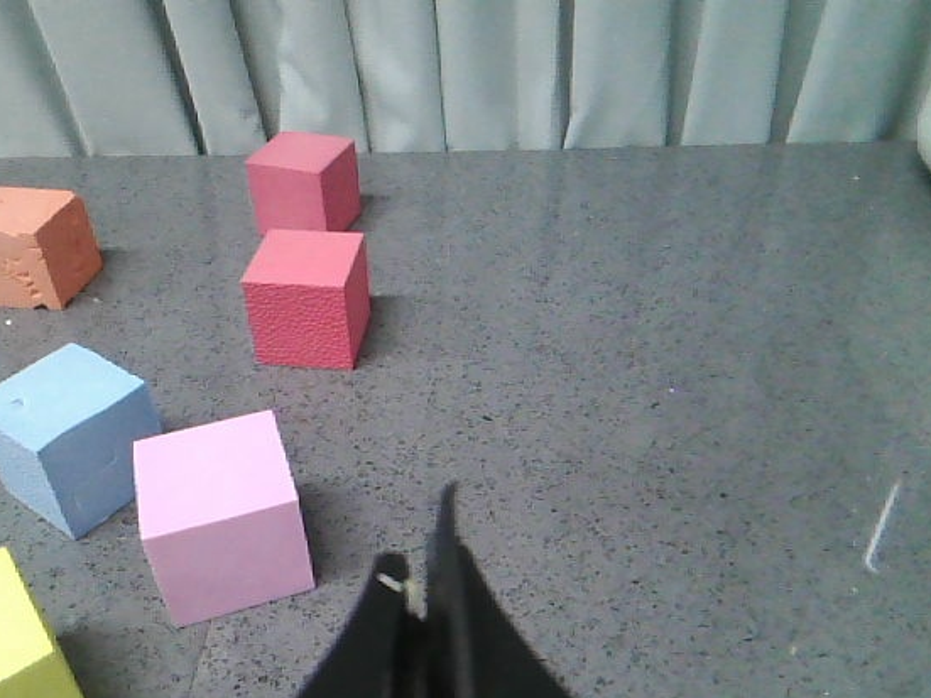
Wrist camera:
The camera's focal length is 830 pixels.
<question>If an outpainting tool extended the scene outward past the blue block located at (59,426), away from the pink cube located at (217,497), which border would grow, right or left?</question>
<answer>left</answer>
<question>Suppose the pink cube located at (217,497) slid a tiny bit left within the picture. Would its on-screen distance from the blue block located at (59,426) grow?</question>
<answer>no</answer>
